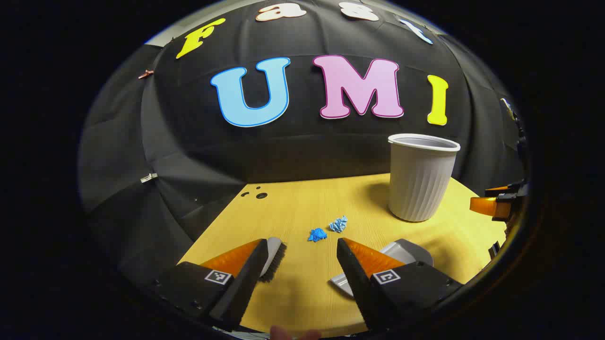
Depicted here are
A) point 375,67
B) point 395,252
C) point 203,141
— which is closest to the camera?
point 395,252

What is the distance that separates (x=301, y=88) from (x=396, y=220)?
0.62 metres

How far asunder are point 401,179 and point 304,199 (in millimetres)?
374

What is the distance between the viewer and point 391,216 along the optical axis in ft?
1.38

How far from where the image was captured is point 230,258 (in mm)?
101

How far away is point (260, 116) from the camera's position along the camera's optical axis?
528 millimetres

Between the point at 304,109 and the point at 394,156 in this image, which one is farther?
the point at 304,109

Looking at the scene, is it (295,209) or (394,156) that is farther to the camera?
(295,209)

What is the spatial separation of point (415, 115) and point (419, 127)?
70mm

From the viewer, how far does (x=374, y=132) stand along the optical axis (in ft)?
1.85

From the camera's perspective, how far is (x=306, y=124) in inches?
21.83

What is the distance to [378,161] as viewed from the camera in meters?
0.65

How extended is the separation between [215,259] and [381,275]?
133 millimetres

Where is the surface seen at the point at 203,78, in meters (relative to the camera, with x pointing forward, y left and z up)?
(0.406, 0.418, 0.449)

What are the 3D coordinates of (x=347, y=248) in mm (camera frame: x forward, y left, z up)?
(123, -44, -85)

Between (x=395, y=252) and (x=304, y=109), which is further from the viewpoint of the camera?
(x=304, y=109)

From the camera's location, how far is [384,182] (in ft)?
2.06

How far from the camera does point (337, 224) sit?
1.374 ft

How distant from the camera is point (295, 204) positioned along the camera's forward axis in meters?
0.57

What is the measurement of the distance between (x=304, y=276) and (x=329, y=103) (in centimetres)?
62.3

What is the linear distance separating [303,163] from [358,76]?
0.48 m

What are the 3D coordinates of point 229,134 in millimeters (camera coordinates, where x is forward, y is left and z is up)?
(568, 311, 180)

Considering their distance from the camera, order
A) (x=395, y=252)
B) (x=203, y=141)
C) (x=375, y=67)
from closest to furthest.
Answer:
(x=395, y=252) → (x=375, y=67) → (x=203, y=141)
